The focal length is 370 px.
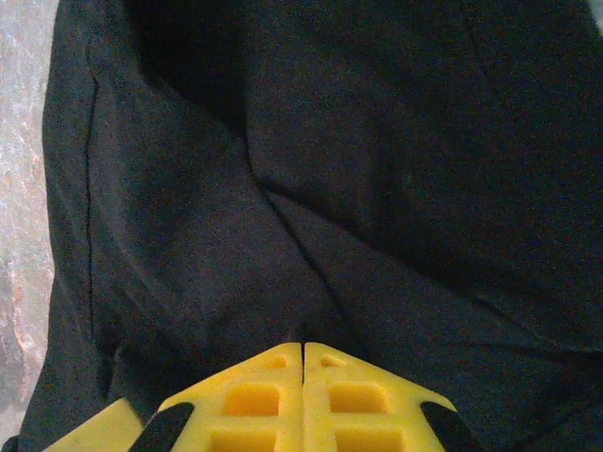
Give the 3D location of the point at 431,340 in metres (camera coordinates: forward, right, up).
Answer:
(0.112, 0.038, -0.036)

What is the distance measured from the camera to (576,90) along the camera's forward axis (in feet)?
0.27

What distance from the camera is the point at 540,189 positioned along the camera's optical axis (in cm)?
9.2

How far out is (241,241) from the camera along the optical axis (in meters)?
0.13

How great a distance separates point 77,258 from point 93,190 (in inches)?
1.76

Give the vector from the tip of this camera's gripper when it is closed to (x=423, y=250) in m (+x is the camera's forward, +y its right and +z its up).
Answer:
(0.016, 0.035, 0.027)

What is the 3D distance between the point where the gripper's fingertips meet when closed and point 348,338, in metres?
0.04

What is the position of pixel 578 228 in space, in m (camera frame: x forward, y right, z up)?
(0.090, 0.068, -0.001)

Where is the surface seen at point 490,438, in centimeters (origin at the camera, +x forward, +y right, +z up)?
(11.3, 5.7, -6.7)

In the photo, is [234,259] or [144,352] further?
[144,352]

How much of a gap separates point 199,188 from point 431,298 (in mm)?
90

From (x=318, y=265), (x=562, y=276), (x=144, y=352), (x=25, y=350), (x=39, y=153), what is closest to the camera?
(x=562, y=276)

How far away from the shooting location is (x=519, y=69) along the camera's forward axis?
88 mm

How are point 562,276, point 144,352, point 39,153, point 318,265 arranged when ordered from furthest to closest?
point 39,153 > point 144,352 > point 318,265 > point 562,276

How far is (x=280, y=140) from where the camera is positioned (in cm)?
12.1

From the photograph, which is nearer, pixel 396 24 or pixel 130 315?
pixel 396 24

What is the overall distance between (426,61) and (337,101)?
0.087ft

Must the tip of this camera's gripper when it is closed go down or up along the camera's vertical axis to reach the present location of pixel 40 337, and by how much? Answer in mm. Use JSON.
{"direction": "down", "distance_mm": 59}

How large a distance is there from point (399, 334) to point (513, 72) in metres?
0.08

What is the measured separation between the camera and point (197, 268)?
14.5 centimetres

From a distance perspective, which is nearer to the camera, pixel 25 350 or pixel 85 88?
pixel 85 88

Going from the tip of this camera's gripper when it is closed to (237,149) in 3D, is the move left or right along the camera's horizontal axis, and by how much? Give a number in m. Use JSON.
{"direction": "left", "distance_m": 0.024}

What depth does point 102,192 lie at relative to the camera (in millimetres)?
158

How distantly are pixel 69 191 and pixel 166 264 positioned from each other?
0.217 ft

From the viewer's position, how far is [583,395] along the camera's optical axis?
0.10 m

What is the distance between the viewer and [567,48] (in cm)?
8.2

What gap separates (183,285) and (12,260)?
216 millimetres
